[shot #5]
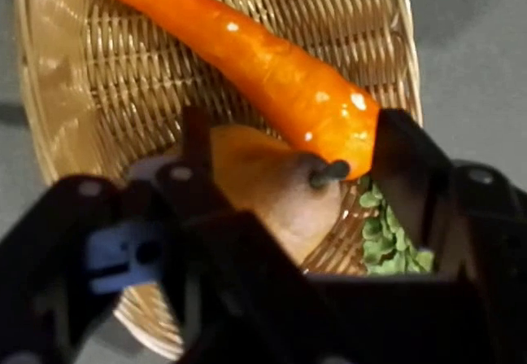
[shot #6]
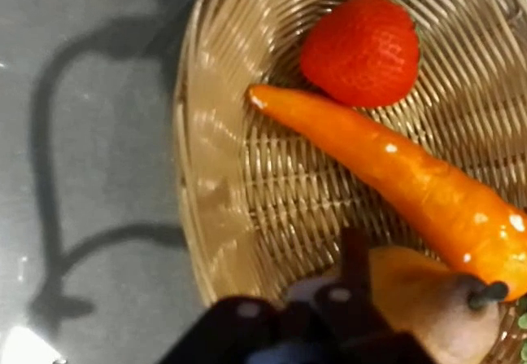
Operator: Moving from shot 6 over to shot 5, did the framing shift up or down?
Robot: down
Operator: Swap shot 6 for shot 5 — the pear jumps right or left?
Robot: left
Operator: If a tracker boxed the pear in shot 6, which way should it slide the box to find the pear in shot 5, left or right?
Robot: left
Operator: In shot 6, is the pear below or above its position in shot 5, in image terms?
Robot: below
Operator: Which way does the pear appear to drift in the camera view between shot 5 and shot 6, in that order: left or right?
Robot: right
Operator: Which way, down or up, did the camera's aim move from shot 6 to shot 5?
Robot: down
